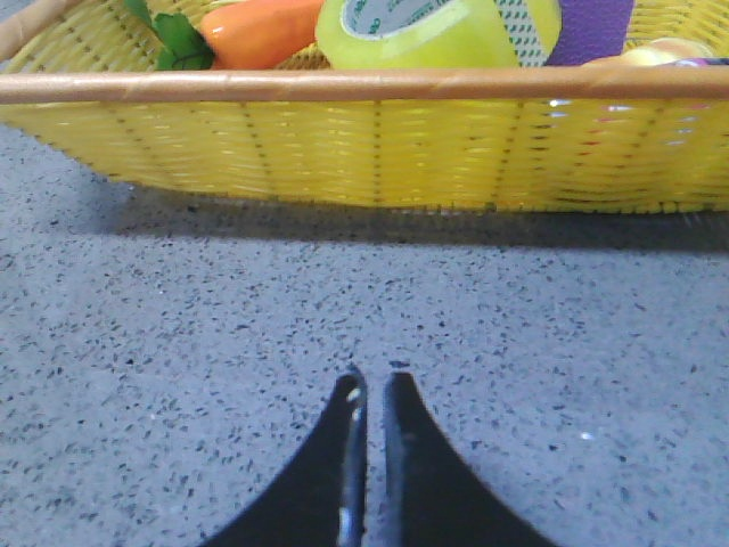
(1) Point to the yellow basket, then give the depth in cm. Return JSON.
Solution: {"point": [376, 148], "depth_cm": 20.3}
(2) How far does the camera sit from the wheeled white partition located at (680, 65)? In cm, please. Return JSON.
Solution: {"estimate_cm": null}
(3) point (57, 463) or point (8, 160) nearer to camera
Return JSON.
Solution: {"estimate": "point (57, 463)"}
